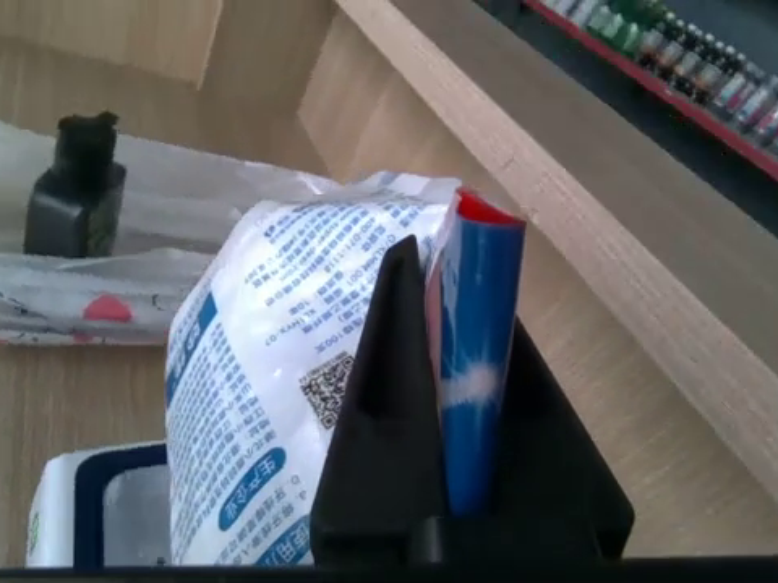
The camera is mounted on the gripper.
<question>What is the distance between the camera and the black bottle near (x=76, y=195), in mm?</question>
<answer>It's about 321 mm away.</answer>
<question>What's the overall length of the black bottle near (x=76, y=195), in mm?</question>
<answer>87 mm end to end.</answer>
